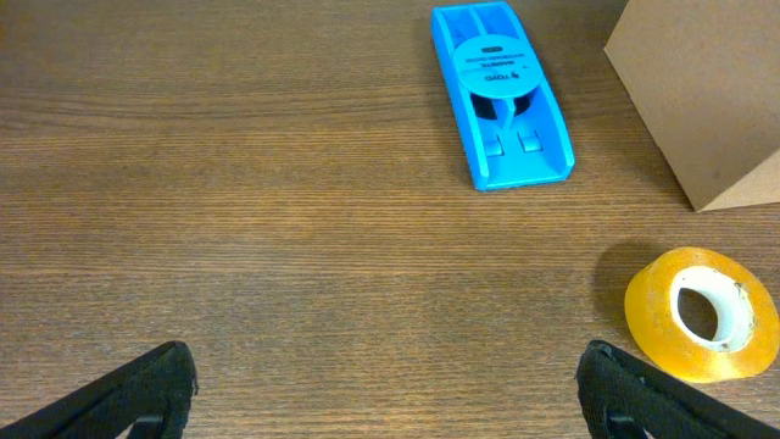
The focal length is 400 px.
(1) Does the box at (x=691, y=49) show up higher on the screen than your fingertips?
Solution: Yes.
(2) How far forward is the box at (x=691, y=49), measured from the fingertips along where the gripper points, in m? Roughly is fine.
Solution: 0.14 m.
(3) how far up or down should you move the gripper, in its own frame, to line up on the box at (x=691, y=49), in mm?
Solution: Up 63 mm.
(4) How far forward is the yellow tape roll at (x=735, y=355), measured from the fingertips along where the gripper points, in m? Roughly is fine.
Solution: 0.05 m.
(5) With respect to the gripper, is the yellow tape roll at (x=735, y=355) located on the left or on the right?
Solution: Right.
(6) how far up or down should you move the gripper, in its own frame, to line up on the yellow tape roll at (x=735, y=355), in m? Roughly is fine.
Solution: Down 0.05 m.
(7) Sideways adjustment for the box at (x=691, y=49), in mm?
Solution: Right 151 mm.
